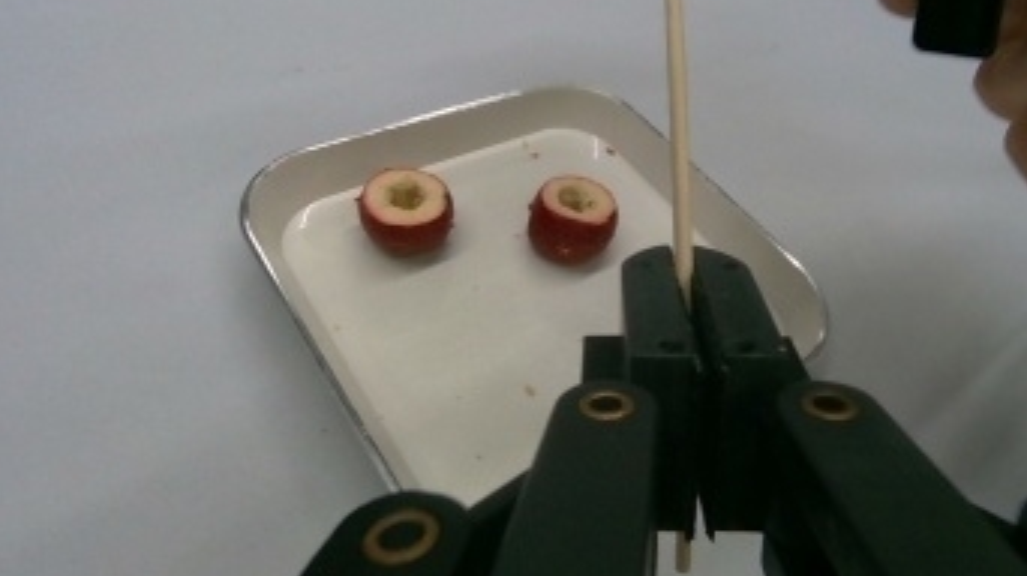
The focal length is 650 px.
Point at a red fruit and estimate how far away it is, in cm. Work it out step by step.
Location: (403, 202)
Edge pixels: (358, 211), (451, 211)
Span in the image = 451 - 358 = 93 px
True span: about 2.8 cm
Depth = focal length * true span / span in the image = 650 * 2.8 / 93 = 19.6 cm
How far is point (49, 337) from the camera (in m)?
0.17
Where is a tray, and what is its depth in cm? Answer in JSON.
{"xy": [442, 331], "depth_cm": 19.9}
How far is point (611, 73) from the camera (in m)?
0.32
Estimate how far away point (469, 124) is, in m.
0.25
